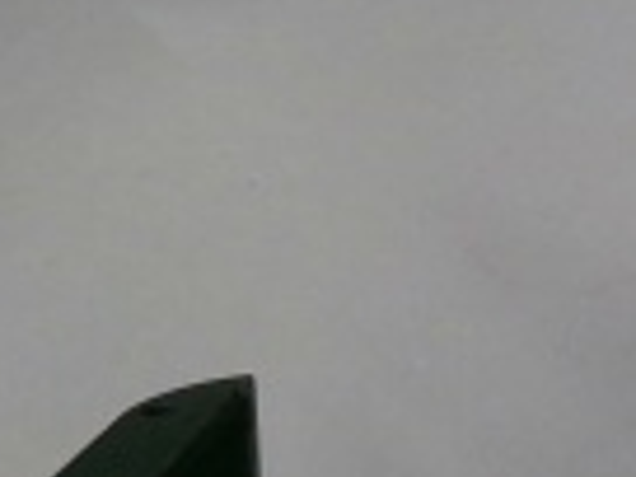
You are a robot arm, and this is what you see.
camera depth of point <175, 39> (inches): 9
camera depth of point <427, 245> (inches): 7
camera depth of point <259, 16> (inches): 9
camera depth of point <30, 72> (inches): 9
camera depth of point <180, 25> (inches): 9
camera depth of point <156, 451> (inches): 3
